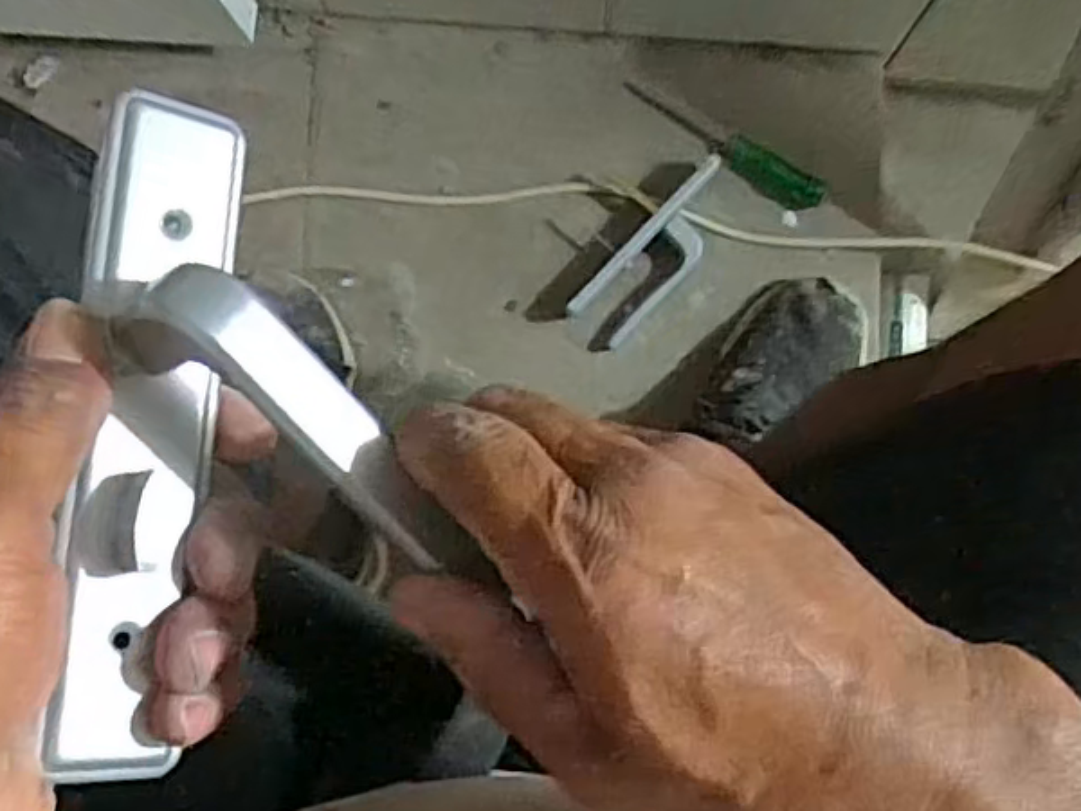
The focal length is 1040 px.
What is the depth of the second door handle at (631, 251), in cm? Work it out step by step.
Opposite edges: (721, 157), (568, 316)
Physical span parallel to the image plane ≈ 18.4 cm
Span in pixels = sqrt((721 - 568)^2 + (316 - 157)^2) = 221 px
Depth = focal length * physical span / span in pixels = 1040 * 18.4 / 221 = 86.6 cm
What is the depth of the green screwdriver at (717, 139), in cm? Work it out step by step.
Opposite edges: (623, 83), (826, 199)
Physical span parallel to the image plane ≈ 19.3 cm
Span in pixels = sqrt((826 - 623)^2 + (199 - 83)^2) = 234 px
Depth = focal length * physical span / span in pixels = 1040 * 19.3 / 234 = 85.8 cm
